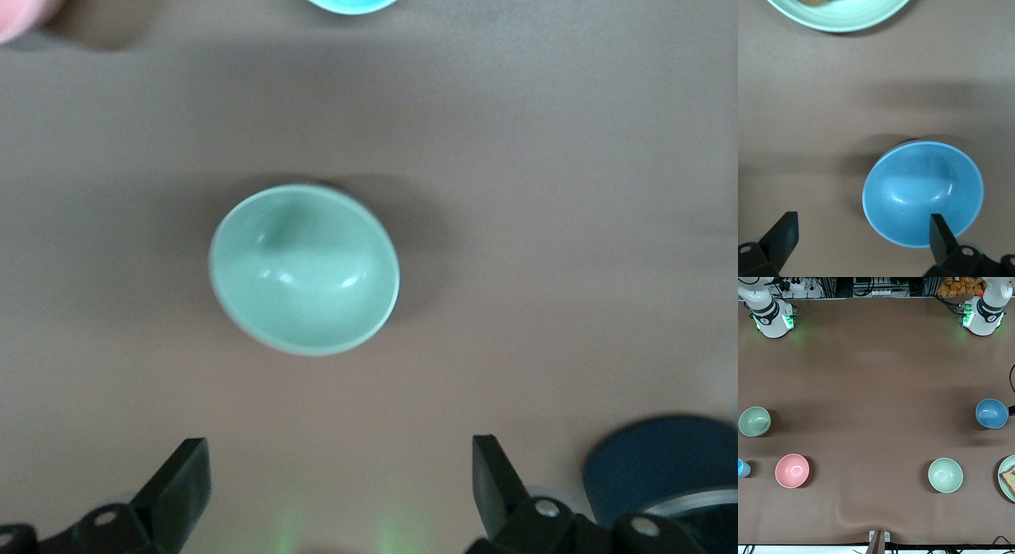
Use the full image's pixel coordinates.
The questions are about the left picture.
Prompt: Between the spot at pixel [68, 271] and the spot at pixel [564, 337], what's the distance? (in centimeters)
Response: Measured in 3D, the distance from the spot at pixel [68, 271] to the spot at pixel [564, 337] is 44.7 cm.

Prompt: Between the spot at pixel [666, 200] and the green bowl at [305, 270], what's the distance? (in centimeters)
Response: Measured in 3D, the distance from the spot at pixel [666, 200] to the green bowl at [305, 270] is 27.6 cm.

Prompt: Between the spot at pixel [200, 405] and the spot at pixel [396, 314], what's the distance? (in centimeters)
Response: Measured in 3D, the distance from the spot at pixel [200, 405] to the spot at pixel [396, 314] is 23.8 cm.

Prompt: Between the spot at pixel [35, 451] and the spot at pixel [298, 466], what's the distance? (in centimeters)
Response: Measured in 3D, the distance from the spot at pixel [35, 451] to the spot at pixel [298, 466] is 31.9 cm.

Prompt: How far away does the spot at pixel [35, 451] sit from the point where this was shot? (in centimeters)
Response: The spot at pixel [35, 451] appears at a camera distance of 52.5 cm.

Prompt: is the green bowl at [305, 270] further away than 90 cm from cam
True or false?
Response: False.

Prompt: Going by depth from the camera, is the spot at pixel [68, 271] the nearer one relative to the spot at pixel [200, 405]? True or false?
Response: True.

